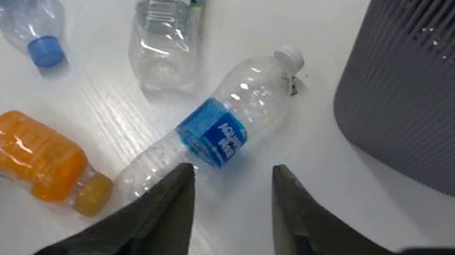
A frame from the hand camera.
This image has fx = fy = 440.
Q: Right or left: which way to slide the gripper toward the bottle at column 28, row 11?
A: Should be left.
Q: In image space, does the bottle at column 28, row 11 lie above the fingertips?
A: Yes.
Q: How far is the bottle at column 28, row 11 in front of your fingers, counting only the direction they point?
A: Estimated 31.9 cm.
